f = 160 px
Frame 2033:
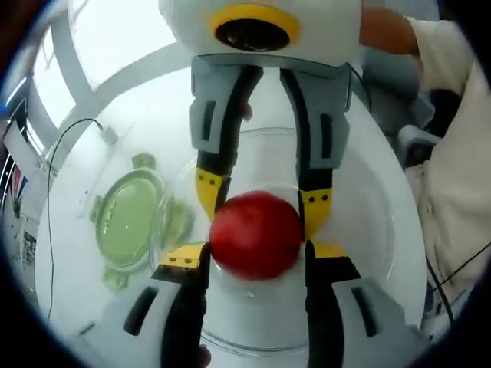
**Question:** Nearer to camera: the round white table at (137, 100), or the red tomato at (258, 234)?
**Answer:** red tomato

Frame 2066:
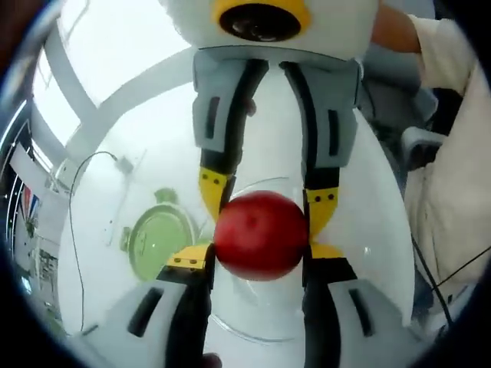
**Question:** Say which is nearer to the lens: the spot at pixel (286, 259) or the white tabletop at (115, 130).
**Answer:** spot at pixel (286, 259)

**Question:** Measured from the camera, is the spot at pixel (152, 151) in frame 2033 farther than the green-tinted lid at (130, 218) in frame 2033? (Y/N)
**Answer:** Y

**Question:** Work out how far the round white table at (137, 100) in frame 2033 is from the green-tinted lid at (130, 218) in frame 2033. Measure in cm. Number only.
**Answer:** 55.3

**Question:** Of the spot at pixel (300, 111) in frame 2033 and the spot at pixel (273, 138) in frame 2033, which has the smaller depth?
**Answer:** spot at pixel (300, 111) in frame 2033

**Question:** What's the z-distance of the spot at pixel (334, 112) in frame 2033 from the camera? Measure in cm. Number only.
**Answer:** 8.3

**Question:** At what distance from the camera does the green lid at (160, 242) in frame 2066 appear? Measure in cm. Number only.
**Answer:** 22.1

